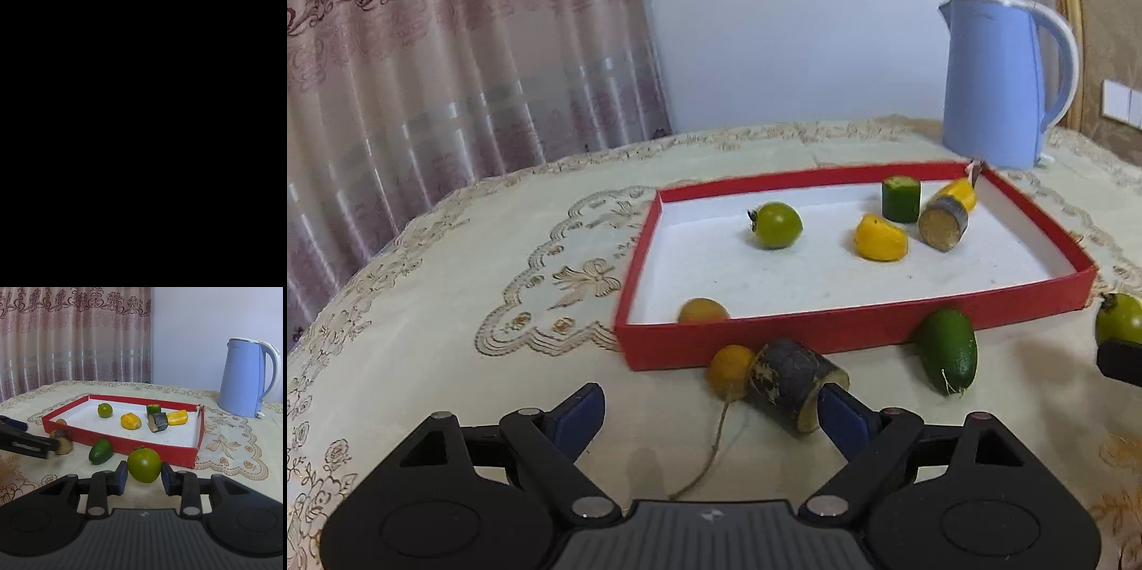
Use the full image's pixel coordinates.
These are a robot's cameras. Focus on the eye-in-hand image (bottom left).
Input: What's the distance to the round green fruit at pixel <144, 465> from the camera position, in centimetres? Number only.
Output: 13.2
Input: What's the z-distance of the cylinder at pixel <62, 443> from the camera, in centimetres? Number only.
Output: 23.8
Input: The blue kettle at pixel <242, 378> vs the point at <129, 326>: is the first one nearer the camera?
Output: Yes
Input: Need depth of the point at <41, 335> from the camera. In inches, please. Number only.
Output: 31.0
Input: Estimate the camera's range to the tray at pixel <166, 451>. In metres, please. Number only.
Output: 0.224
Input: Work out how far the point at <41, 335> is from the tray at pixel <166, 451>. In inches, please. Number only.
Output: 43.2
